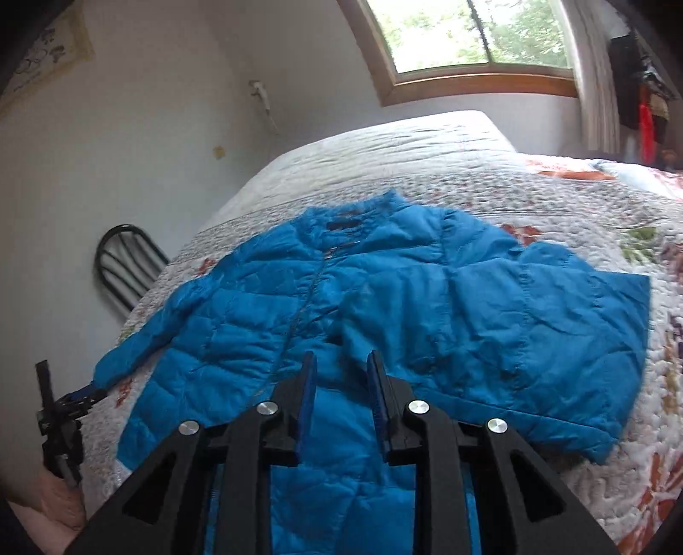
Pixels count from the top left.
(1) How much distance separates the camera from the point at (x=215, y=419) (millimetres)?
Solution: It's roughly 217 mm from the lens.
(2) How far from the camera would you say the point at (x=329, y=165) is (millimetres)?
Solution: 732 mm or so.
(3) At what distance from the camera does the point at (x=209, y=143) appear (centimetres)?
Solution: Approximately 134.3 cm.
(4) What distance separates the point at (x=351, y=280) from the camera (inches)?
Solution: I'd estimate 11.8 in.
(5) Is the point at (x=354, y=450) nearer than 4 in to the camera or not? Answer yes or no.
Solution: no
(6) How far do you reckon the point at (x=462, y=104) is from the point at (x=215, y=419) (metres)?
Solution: Roughly 1.911 m in a straight line.
